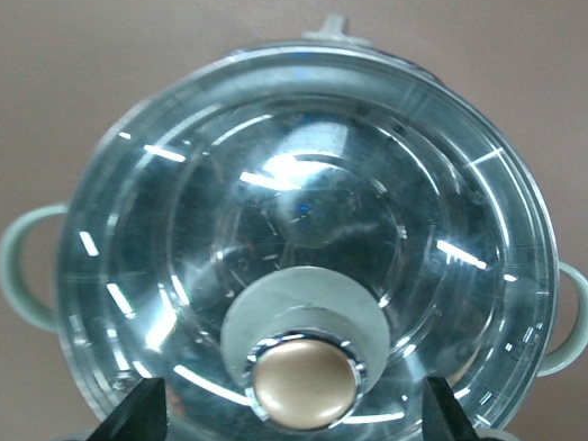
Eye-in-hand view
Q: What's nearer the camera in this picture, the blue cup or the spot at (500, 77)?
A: not visible
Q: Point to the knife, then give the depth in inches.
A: not in frame
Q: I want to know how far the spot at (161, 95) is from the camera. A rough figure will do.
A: approximately 7 inches
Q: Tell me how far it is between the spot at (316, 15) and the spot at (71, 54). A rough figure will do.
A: approximately 7 inches
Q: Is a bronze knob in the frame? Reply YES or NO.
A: YES
